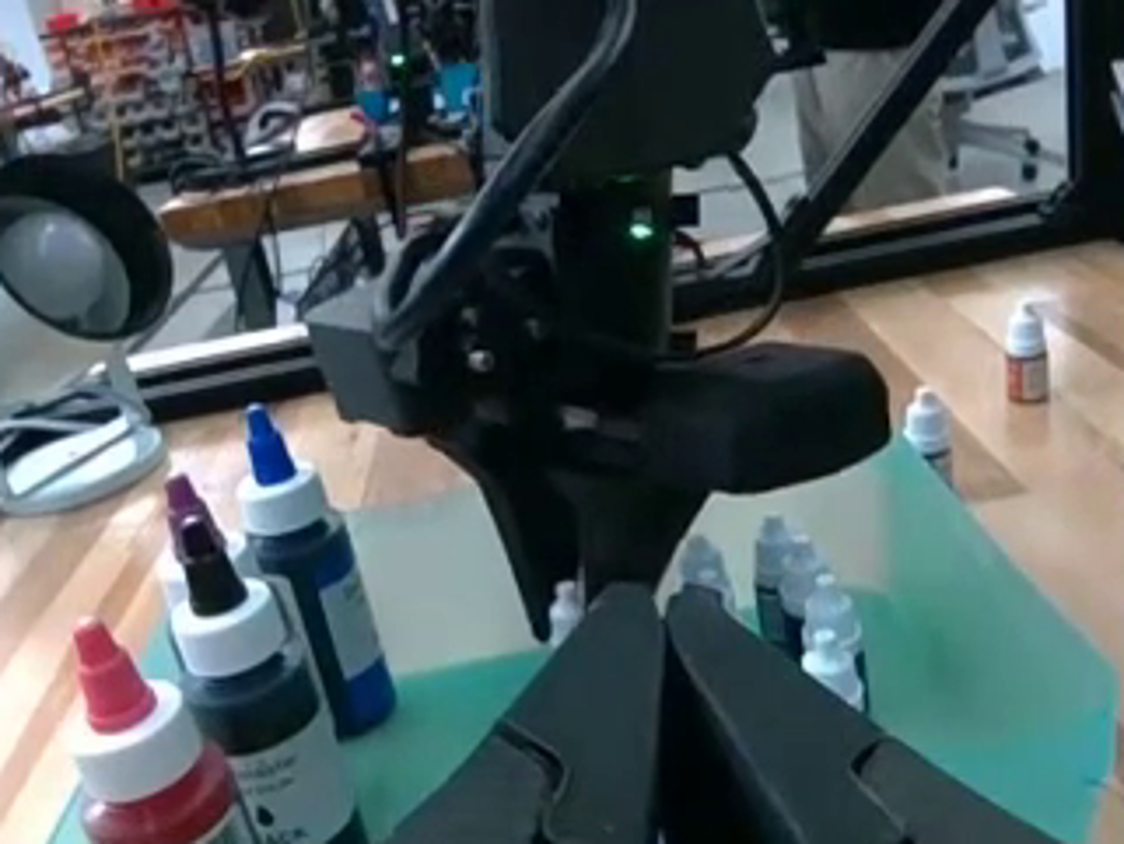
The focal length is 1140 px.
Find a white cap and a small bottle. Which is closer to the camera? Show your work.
White cap: at (229, 639), depth ≈ 28.7 cm
Small bottle: at (166, 824), depth ≈ 25.2 cm
Depths: 25.2 < 28.7
Answer: small bottle
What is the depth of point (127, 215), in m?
0.665
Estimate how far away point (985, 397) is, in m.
0.573
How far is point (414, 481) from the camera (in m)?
0.632
